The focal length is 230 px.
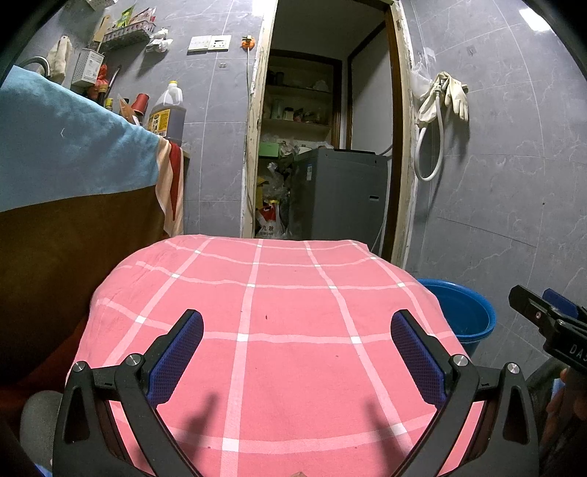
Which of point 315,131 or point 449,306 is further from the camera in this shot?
point 315,131

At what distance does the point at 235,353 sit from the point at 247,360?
1.2 centimetres

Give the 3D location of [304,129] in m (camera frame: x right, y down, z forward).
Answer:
(0.088, -1.137, 1.964)

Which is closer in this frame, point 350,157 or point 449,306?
point 449,306

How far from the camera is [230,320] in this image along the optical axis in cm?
20.6

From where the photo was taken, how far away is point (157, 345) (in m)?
0.07

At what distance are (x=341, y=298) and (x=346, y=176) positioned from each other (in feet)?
3.60

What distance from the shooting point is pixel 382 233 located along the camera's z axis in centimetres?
134.9

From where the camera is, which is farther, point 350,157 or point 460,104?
point 350,157

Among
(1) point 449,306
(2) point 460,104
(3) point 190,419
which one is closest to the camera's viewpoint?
(3) point 190,419

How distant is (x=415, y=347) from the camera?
80 millimetres

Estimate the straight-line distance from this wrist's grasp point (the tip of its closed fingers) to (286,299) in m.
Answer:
0.13

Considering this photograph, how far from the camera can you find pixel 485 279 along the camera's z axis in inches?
24.39

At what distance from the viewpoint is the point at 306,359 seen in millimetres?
170

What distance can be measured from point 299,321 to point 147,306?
0.533 ft

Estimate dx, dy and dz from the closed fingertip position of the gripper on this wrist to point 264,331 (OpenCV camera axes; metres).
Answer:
(-0.028, 0.043, 0.066)

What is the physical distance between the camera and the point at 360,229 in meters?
1.34

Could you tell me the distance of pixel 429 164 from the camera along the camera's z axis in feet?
2.92

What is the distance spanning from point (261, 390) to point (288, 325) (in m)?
0.08

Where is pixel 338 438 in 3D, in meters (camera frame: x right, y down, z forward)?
(0.027, 0.118, 0.099)

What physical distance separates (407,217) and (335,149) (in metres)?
0.55

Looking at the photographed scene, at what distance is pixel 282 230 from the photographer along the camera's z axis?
1.81m

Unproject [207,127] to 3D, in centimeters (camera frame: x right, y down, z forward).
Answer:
(-31.8, -43.7, 69.2)

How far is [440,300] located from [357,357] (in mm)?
492

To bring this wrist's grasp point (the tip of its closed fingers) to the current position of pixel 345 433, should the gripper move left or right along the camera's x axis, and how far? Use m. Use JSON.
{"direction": "right", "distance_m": 0.031}

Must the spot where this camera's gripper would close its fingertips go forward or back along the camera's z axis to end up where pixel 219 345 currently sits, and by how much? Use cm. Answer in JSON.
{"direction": "forward", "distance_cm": 4.2}

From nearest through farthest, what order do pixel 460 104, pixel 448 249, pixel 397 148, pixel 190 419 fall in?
1. pixel 190 419
2. pixel 460 104
3. pixel 448 249
4. pixel 397 148
